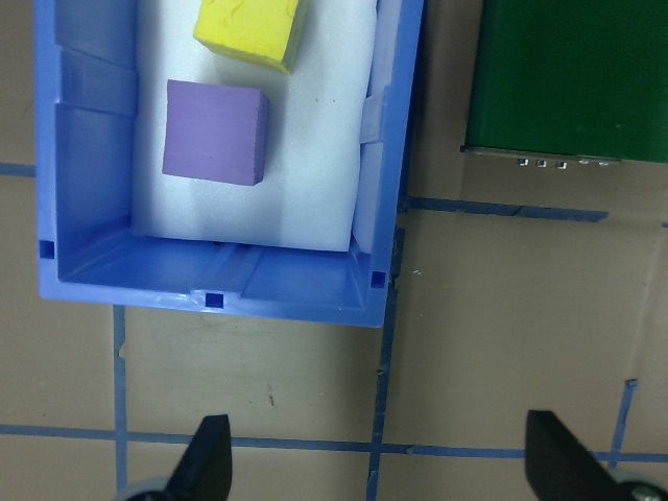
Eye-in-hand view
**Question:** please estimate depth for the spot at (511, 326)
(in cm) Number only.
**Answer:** 44.5

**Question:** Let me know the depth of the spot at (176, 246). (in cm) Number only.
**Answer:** 37.5

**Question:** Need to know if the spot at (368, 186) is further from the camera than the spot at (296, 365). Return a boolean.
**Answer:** False

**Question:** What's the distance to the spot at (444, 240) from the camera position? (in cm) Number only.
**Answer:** 42.5

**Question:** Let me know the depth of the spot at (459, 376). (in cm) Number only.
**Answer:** 45.4

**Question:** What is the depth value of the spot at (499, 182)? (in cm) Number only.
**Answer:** 41.6

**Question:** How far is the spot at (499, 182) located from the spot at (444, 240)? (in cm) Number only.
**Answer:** 6.8

